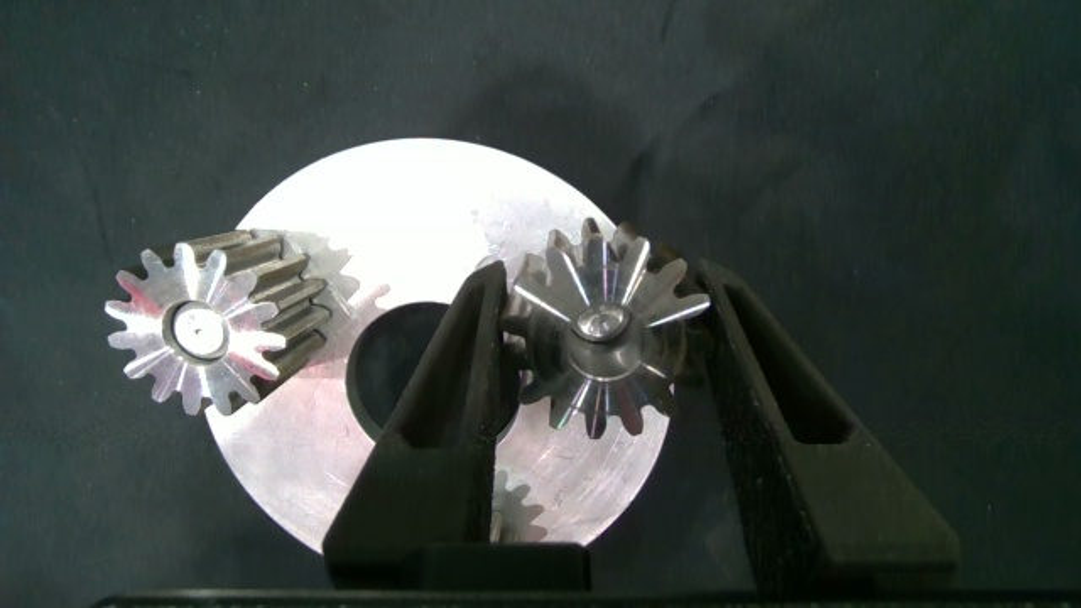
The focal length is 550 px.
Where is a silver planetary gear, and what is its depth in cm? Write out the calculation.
Position in the image: (220, 314)
Opposite edges: (202, 238), (236, 408)
Apparent span = √((236 − 202)² + (408 − 238)²) = 173 px
Physical span ≈ 4.1 cm
Distance from the camera = focal length × physical span ÷ apparent span = 550 × 4.1 ÷ 173 = 13.0 cm
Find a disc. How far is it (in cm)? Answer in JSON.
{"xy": [407, 210], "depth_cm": 14.3}
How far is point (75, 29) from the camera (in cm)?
14.3
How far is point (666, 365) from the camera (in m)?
0.104
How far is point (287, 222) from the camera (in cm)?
14.4
